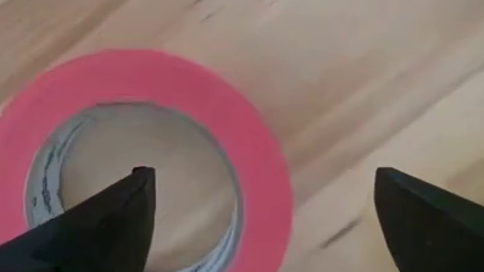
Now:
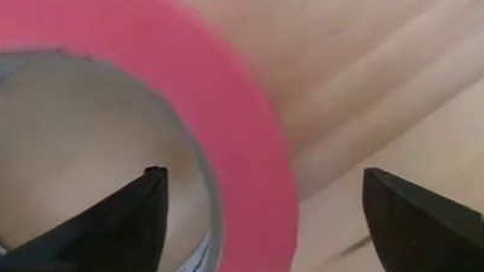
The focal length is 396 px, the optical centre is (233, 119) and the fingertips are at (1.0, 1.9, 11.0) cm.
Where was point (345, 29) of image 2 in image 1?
[323, 90]
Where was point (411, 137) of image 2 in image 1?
[368, 161]
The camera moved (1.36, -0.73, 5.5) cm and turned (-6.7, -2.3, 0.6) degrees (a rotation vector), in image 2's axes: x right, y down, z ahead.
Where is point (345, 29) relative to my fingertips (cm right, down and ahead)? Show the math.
Match in image 1: (323, 90)
Lens distortion: small
Without the rotation = (323, 90) rotated by (6.7, 2.3, -0.6) degrees = (341, 41)
Parallax in y = 41 - 29 = 12 px
Pixels from centre = 41 - 119 = -78 px
Depth = (focal length * move down - pixels from centre * move ahead) / parallax = (396 * (-0.73) - (-78) * 5.5) / 12 = (-289.08 - (-429)) / 12 = 139.92 / 12 = 11.7 cm
Right of the camera = (x - centre x) * depth / focal length = (345 - 233) * 11.7 / 396 = 3.3 cm
Down from the camera = (y - centre y) * depth / focal length = (29 - 119) * 11.7 / 396 = -2.7 cm
From the fingertips = (right, down, depth) - fingertips = (3.3, -2.7, 11.7) - (1.0, 1.9, 11.0) = (2.3, -4.6, 0.7) cm
Would the fingertips close on that exact spot? no
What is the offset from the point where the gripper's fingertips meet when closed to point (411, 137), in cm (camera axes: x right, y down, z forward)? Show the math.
Match in image 1: (368, 161)
Lens distortion: small
Without the rotation = (368, 161) rotated by (6.7, 2.3, -0.6) degrees = (385, 113)
Parallax in x = 385 - 411 = -26 px
Pixels from centre = 385 - 233 = 152 px
Depth = (focal length * move right - pixels from centre * move ahead) / parallax = (396 * 1.36 - 152 * 5.5) / (-26) = (538.56 - 836) / (-26) = -297.44 / (-26) = 11.4 cm
Right of the camera = (x - centre x) * depth / focal length = (411 - 233) * 11.4 / 396 = 5.1 cm
Down from the camera = (y - centre y) * depth / focal length = (137 - 119) * 11.4 / 396 = 0.5 cm
From the fingertips = (right, down, depth) - fingertips = (5.1, 0.5, 11.4) - (1.0, 1.9, 11.0) = (4.1, -1.4, 0.4) cm
Would the fingertips close on that exact spot? maybe
